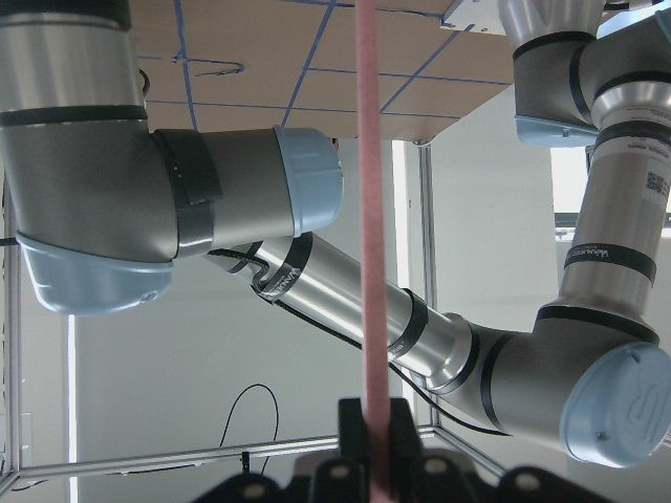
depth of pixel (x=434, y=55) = 37.8 inches
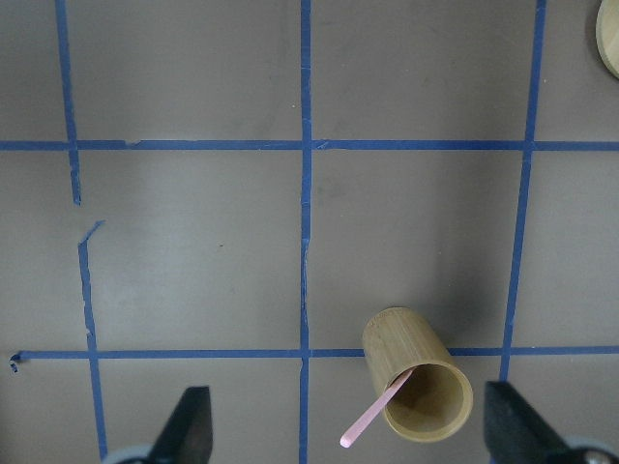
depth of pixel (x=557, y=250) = 20.0 inches
